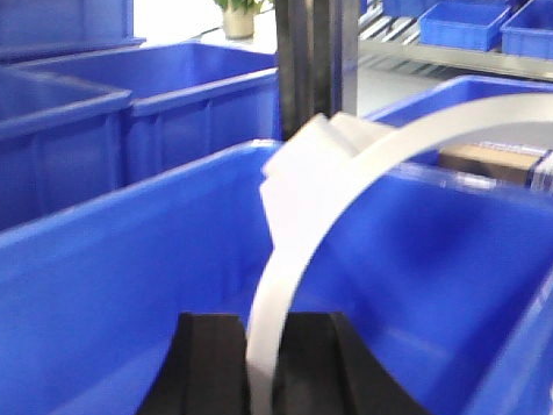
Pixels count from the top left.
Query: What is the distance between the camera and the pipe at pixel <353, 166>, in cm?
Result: 11.8 cm
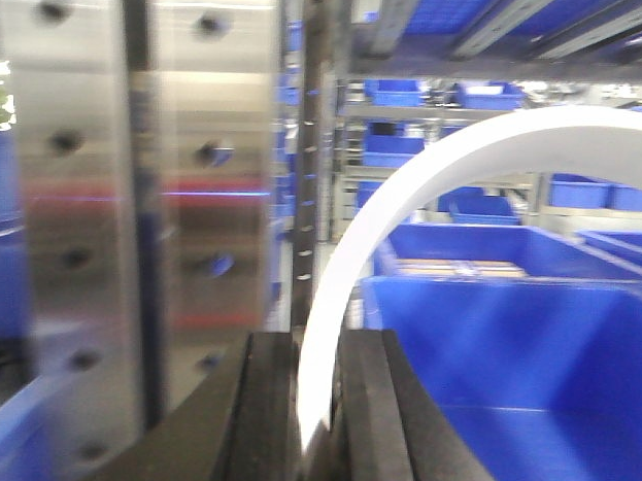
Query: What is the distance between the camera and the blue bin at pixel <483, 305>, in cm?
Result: 61.9 cm
